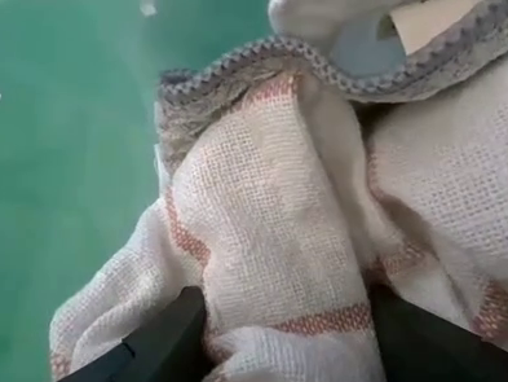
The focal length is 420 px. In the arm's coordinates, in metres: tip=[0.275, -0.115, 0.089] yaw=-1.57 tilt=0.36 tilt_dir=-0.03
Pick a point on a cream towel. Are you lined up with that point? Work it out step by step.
Cream towel: pixel (450, 194)
Going straight down, the gripper lands at: (285, 309)
Offset right in the image ≈ 0.032 m
Offset up in the image ≈ 0.027 m
Image right, in the arm's axes = (cos(yaw), sin(yaw)) = (cos(-1.57), sin(-1.57)) = (0.001, -1.000)
Image up, in the arm's axes = (-sin(yaw), cos(yaw)) = (1.000, 0.001)
Move = offset right * image right + offset up * image up = 0.032 * (0.001, -1.000) + 0.027 * (1.000, 0.001) = (0.027, -0.032) m
Target = tip + move = (0.275, -0.115) + (0.027, -0.032) = (0.302, -0.147) m
Length of the move = sqrt(0.027^2 + (-0.032)^2) = 0.042 m
Lined up (within 0.02 m)? 0.042 >= 0.02, so no
